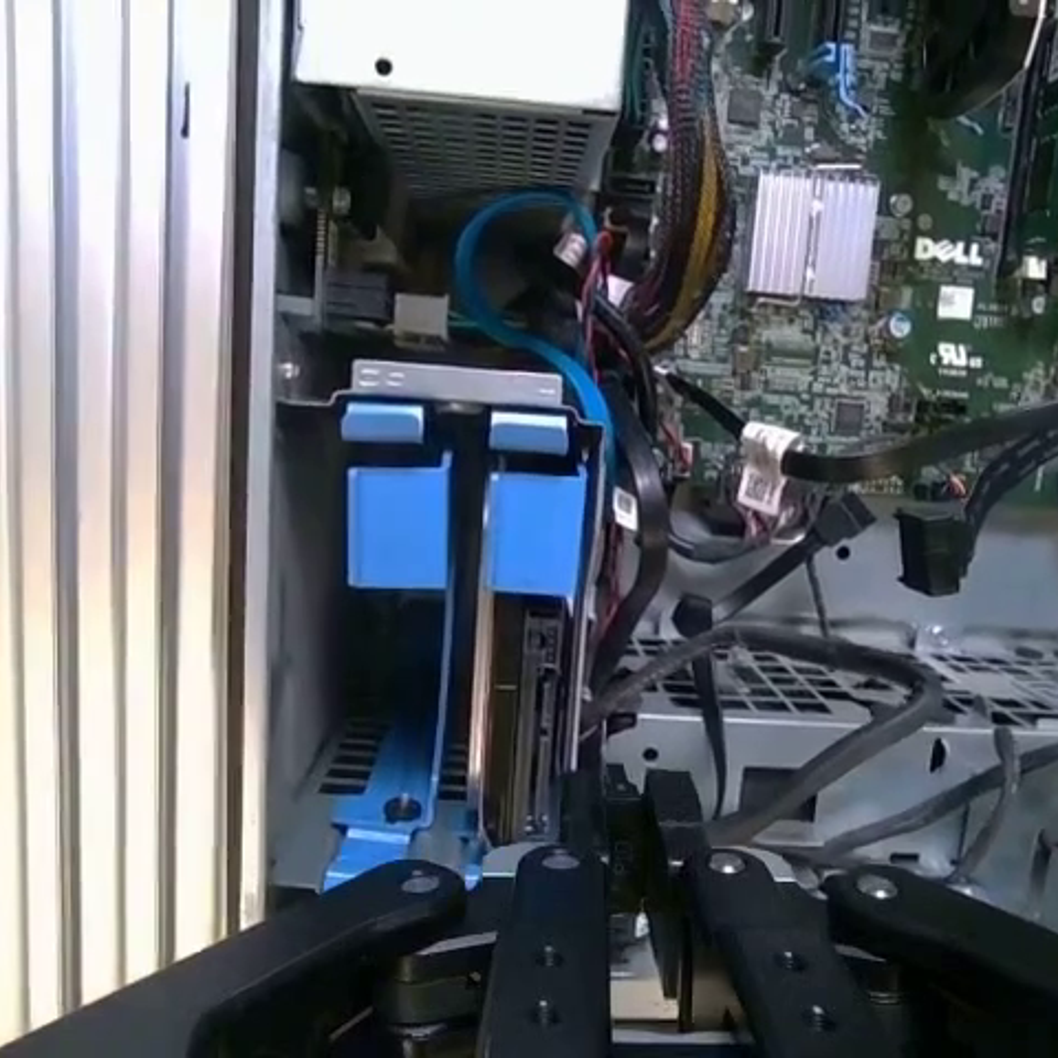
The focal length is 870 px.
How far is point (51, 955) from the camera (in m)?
0.357
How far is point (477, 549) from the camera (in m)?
0.198
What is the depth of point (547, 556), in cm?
18.9
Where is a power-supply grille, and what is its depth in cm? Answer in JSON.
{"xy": [448, 148], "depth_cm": 19.6}
